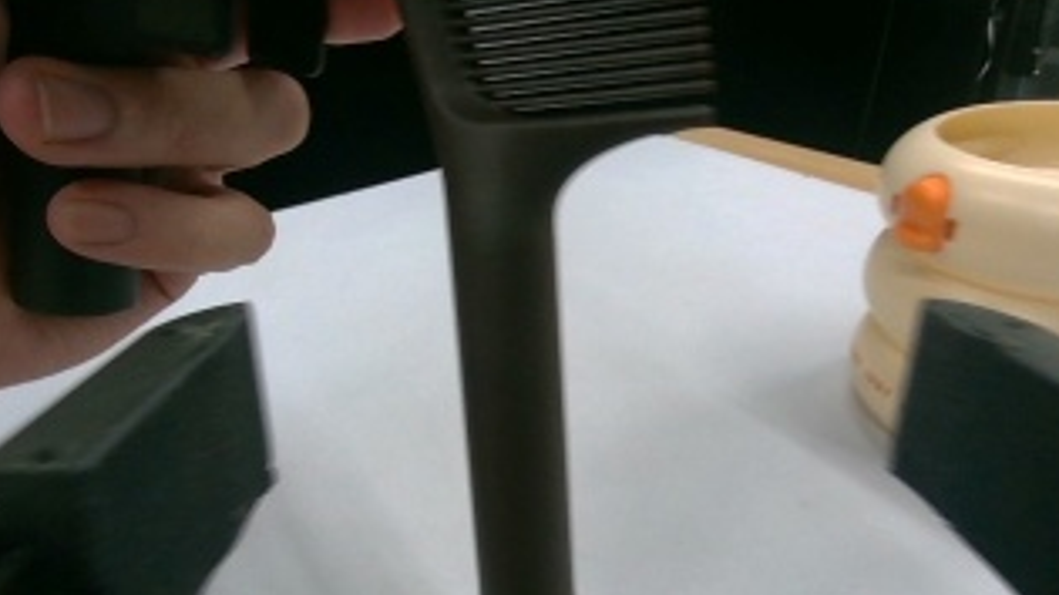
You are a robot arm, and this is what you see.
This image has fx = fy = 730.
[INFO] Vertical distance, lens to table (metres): 0.169
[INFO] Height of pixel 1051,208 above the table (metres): 0.095
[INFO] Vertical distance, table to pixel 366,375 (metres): 0.000
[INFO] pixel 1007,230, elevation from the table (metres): 0.088
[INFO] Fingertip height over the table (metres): 0.104
